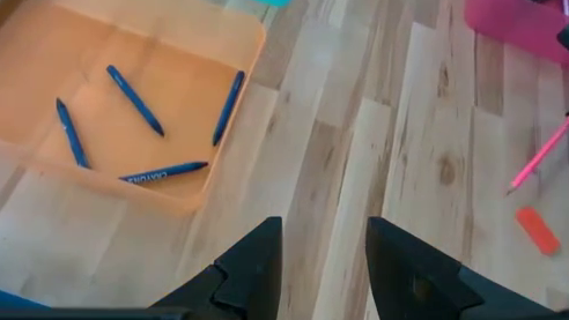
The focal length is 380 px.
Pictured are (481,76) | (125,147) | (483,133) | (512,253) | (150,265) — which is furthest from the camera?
(481,76)

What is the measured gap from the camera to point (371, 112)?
0.413 m

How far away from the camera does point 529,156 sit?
1.409 feet

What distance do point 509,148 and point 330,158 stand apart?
223 millimetres

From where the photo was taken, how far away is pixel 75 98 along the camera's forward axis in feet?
1.162

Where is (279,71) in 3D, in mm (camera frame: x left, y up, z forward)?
(5, 97, 412)

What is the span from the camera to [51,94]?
1.153ft

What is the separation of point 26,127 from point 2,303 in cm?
14.8

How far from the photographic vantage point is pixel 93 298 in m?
0.289

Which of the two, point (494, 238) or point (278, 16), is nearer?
point (494, 238)

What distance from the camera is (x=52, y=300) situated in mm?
283

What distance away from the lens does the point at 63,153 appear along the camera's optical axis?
33.2 cm

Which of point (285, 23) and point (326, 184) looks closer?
point (326, 184)

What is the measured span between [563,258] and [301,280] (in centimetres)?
28.8

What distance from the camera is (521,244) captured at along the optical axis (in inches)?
14.91

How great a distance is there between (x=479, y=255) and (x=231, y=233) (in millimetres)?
246

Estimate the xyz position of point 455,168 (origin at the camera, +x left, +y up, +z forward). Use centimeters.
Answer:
(-18.7, -0.9, 40.3)

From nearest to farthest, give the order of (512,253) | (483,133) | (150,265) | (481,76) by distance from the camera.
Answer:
(150,265)
(512,253)
(483,133)
(481,76)

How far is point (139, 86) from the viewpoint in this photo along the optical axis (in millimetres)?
372

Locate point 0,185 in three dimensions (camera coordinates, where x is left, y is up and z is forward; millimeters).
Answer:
(232, -21, 311)

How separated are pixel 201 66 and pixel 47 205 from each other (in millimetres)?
192

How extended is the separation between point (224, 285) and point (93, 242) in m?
0.283

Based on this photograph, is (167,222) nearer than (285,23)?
Yes
